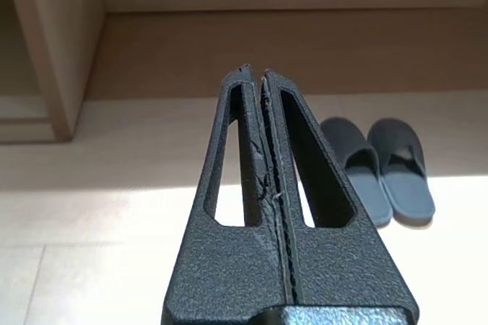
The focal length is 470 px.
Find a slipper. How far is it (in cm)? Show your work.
Location: (355, 157)
Edge pixels: (334, 117), (391, 218)
Size in the image = √((391 - 334)² + (218 - 117)²) = 116 px
Real size ≈ 24.5 cm
Depth = focal length × real size / size in the image = 470 × 24.5 / 116 = 99.3 cm
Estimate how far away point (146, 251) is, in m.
0.815
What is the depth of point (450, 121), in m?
1.064
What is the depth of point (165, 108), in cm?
109.2
